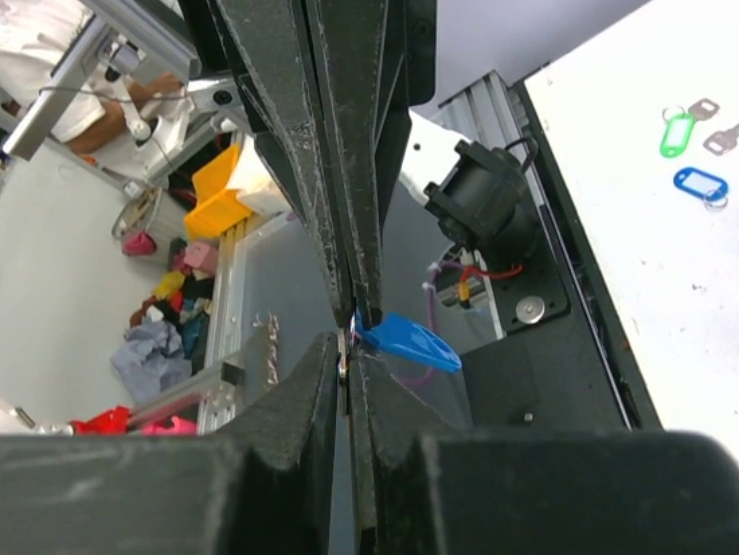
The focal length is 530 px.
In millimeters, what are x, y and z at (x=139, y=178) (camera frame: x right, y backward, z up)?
(-635, -1432, 274)

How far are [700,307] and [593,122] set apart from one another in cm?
25.0

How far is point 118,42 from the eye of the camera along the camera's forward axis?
835 mm

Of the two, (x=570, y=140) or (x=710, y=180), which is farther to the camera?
(x=570, y=140)

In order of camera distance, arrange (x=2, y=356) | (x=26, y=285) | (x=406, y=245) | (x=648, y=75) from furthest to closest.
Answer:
(x=26, y=285), (x=2, y=356), (x=406, y=245), (x=648, y=75)

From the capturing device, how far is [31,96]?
1.178 metres

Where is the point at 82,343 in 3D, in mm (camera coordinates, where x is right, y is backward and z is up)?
(-1277, -2301, -293)

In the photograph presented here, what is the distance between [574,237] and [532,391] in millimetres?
166

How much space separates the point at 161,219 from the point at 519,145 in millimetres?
2357

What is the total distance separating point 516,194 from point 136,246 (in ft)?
8.288

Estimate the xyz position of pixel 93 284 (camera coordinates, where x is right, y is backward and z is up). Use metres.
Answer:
(-1.318, -2.472, -0.032)

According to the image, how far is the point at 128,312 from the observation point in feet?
8.397

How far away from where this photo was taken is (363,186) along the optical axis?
0.119m

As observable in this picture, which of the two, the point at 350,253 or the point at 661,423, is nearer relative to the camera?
the point at 350,253

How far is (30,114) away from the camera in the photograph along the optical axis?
767mm

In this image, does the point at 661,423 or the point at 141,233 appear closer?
the point at 661,423

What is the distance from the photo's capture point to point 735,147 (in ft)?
1.580

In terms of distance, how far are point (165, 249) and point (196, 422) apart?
6.926 ft

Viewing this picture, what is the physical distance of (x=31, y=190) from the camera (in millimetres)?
2448

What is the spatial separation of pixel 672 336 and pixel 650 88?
0.282 metres

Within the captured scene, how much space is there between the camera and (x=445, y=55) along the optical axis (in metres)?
0.720

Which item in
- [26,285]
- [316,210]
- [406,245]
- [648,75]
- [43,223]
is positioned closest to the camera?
[316,210]

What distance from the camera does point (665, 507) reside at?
0.031 metres
